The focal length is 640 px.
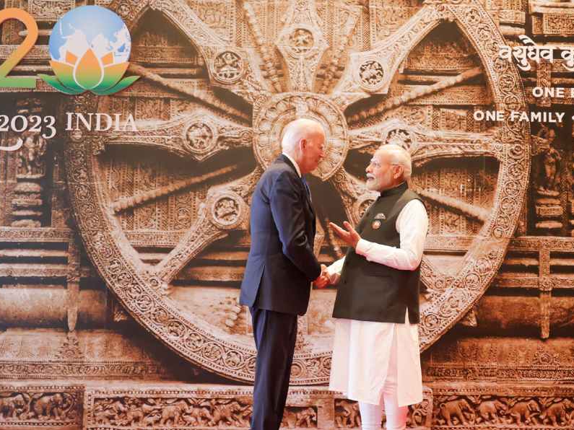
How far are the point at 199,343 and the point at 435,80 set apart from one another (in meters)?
2.27

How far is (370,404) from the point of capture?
2.91 meters

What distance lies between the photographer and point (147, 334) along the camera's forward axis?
13.5ft

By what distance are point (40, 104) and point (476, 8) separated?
2.88 metres

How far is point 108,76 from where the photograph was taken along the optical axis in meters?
4.07

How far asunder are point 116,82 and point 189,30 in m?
0.57

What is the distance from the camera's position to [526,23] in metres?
4.14

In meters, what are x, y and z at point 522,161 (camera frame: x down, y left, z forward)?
(-0.35, -1.51, 4.00)

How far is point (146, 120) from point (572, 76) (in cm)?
278

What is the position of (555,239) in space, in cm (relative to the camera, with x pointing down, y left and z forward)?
(16, -174, 404)

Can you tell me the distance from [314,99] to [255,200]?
4.23 ft

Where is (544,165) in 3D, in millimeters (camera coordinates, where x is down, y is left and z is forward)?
(-324, -1685, 4085)

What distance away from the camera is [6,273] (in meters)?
4.10

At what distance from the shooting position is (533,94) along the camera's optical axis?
4.04 metres

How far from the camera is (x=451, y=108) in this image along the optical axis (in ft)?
13.6

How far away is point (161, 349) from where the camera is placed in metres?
4.10

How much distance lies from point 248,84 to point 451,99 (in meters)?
1.33

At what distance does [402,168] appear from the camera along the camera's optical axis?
3.02 meters
